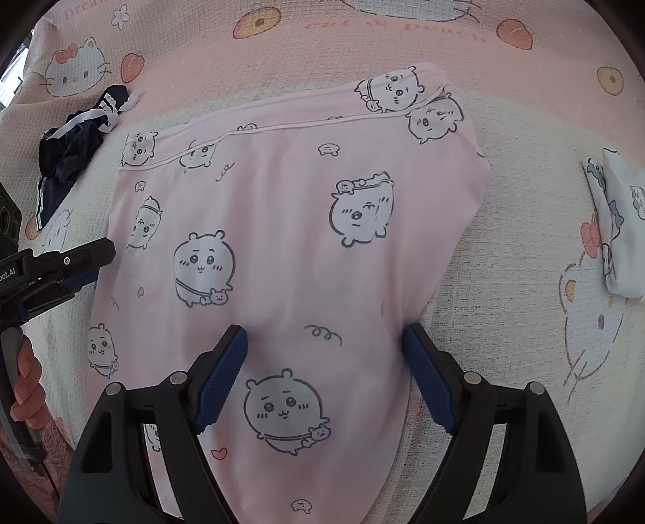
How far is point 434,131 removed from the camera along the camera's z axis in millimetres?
121

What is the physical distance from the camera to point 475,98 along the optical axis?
13.2 centimetres

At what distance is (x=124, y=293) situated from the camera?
0.453 ft

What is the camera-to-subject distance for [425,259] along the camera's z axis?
0.365 feet

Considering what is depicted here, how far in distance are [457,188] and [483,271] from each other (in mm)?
46

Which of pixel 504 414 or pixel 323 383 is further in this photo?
pixel 323 383

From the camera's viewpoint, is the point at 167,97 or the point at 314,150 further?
the point at 167,97

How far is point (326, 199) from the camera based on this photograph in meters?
0.126

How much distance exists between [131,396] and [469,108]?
255 millimetres

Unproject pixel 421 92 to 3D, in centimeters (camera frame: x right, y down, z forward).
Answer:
(6.7, -11.8, 12.3)

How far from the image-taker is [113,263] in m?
0.146

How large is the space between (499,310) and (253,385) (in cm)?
12.9

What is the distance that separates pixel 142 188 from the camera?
0.158 metres

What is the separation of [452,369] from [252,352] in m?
0.090

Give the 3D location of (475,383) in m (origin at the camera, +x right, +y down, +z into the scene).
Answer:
(0.053, 0.039, 0.067)

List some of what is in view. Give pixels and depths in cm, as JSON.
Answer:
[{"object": "pink pants", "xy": [282, 241], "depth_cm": 12.3}, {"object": "bed", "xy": [504, 282], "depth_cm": 10.3}]

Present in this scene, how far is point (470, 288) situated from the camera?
0.106 meters

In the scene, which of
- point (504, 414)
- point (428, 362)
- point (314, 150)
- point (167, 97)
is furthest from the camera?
point (167, 97)
